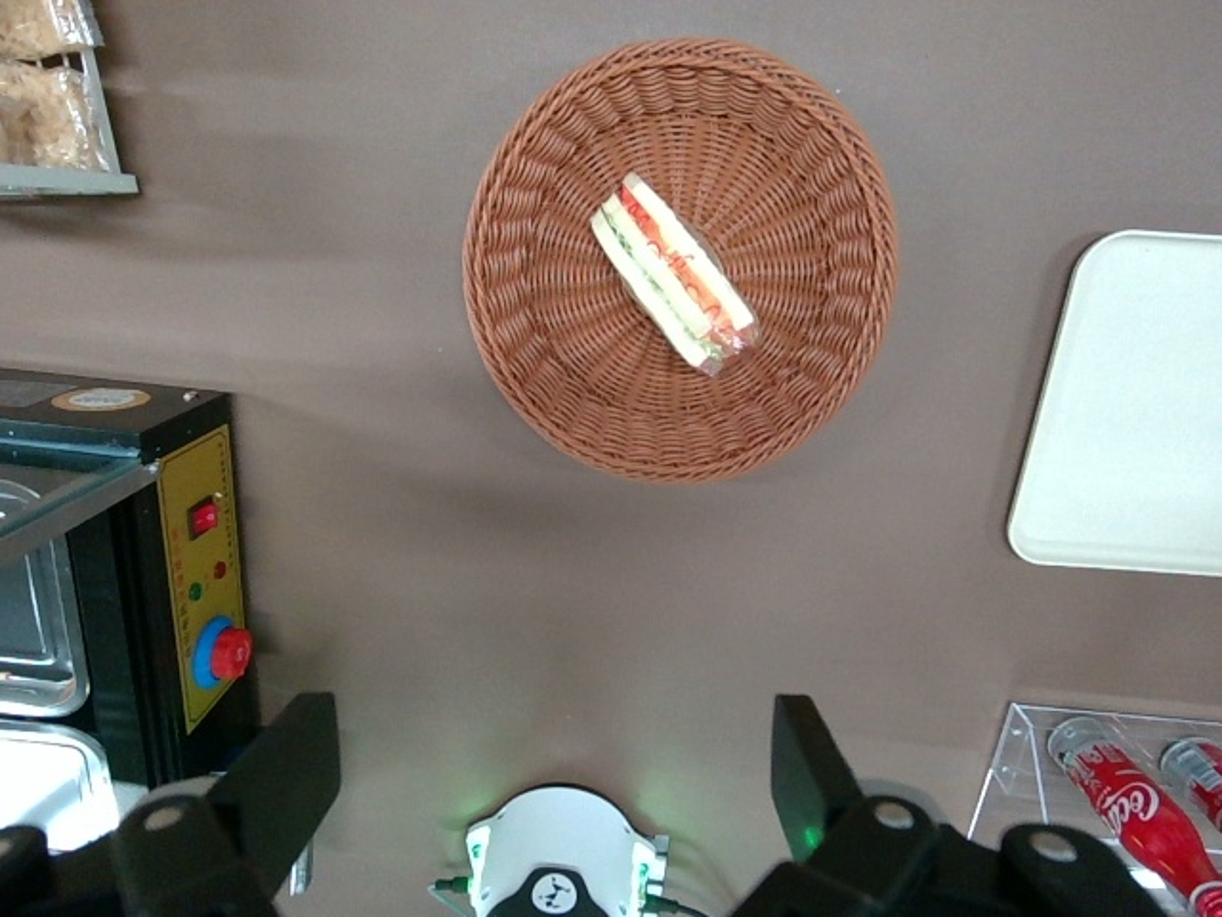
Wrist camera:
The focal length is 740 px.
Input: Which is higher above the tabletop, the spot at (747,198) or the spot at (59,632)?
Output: spot at (59,632)
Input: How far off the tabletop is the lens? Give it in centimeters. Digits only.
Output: 57.1
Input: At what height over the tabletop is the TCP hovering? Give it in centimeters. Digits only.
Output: 43.6
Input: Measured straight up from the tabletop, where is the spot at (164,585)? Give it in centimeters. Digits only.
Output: 11.6
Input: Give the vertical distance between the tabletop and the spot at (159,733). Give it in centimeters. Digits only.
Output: 12.7
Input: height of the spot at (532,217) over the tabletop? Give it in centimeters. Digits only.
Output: 1.8
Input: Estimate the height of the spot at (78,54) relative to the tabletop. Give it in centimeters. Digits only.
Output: 1.7
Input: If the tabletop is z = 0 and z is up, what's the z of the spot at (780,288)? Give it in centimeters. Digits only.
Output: 1.7
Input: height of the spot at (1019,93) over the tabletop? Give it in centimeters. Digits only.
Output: 0.0
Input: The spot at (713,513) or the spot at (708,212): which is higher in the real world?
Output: spot at (708,212)
